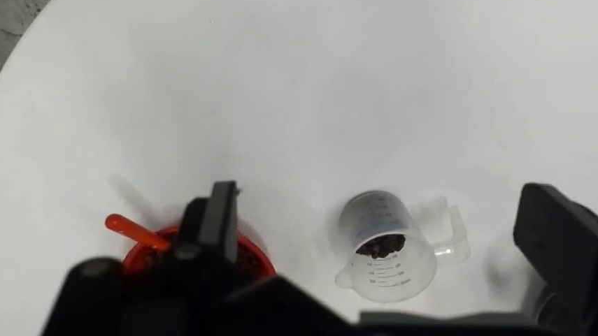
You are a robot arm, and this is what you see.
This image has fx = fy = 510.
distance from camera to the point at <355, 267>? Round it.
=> approximately 0.54m
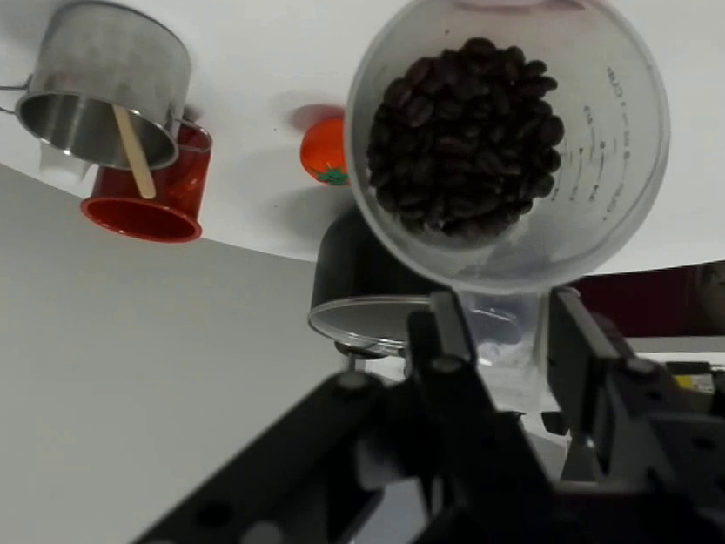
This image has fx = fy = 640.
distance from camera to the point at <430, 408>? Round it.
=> approximately 0.11m
